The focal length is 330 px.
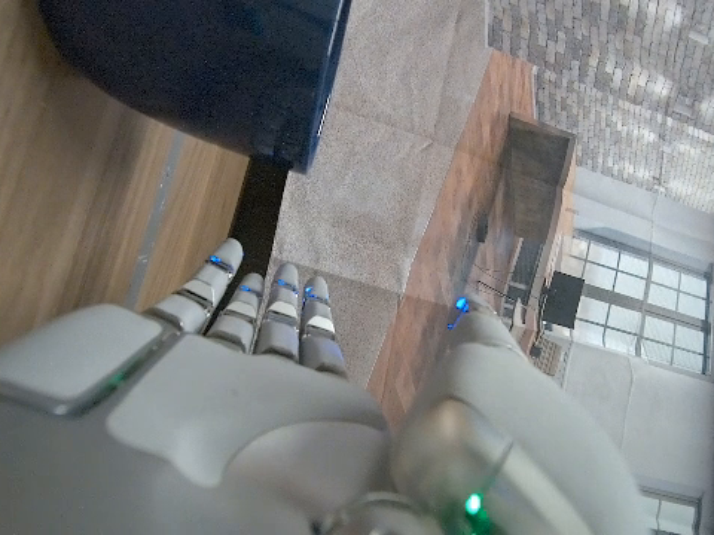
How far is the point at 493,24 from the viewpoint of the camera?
1.781ft

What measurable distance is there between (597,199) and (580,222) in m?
0.05

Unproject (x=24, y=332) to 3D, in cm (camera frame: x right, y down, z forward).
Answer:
(-15.0, 2.7, 14.0)

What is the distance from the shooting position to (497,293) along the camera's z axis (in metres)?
0.52

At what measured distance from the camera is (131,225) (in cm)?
20.8

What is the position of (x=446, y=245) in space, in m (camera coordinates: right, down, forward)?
(0.134, -0.030, 0.505)

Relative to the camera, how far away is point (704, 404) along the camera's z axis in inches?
22.72

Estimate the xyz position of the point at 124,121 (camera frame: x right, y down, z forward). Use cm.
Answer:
(-12.8, -7.4, 17.6)

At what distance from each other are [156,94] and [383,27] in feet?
1.56

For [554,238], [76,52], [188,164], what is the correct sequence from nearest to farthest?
[76,52] < [188,164] < [554,238]

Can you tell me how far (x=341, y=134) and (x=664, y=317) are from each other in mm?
595

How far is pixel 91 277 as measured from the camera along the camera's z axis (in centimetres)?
17.9

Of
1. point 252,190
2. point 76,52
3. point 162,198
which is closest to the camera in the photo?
point 76,52

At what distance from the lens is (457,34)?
52.9 centimetres

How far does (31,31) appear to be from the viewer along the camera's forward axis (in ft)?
0.37

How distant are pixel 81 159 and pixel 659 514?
2.763ft

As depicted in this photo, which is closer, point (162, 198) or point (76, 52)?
point (76, 52)

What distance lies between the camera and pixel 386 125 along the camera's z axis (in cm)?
49.7

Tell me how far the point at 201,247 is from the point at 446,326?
0.35m

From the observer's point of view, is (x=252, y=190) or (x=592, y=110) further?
(x=592, y=110)

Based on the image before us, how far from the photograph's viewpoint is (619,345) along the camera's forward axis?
0.55 meters

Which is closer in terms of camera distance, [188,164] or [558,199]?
[188,164]

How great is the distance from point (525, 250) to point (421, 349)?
0.725 feet
